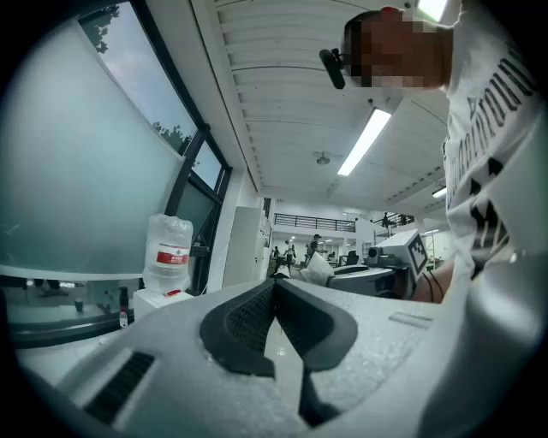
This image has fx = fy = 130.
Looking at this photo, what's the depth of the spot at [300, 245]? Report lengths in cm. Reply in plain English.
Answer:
The spot at [300, 245] sits 432.6 centimetres from the camera.
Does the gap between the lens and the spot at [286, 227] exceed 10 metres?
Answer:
No
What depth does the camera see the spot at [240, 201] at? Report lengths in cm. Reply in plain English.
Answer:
The spot at [240, 201] is at a depth of 225.1 centimetres.
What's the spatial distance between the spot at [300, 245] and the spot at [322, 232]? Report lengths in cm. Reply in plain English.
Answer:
Measured point to point, the spot at [300, 245] and the spot at [322, 232] are 90.0 centimetres apart.
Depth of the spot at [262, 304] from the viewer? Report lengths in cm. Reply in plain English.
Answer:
The spot at [262, 304] is at a depth of 8.4 centimetres.
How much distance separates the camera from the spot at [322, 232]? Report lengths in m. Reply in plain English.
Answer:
Along the camera's viewing axis, the spot at [322, 232] is 4.264 metres out.
